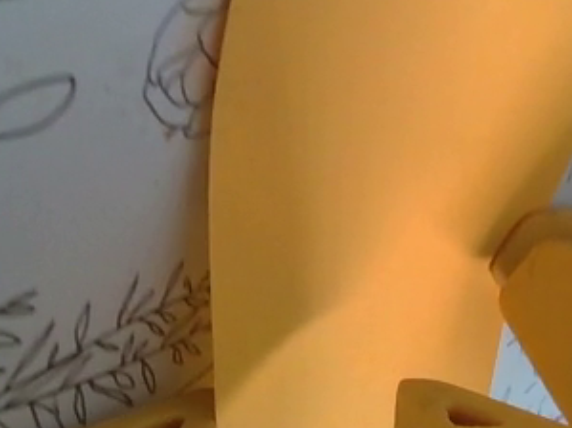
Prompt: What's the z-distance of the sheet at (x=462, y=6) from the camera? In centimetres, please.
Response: I'd say 9.5 centimetres.

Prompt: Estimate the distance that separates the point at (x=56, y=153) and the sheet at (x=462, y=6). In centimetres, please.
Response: Just about 5.6 centimetres.

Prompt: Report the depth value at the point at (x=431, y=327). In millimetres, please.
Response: 138 millimetres from the camera.

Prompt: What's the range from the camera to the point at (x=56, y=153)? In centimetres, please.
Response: Roughly 6.5 centimetres.

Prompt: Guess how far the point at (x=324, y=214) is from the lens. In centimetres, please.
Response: 9.5 centimetres.

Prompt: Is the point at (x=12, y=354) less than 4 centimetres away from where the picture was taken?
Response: no

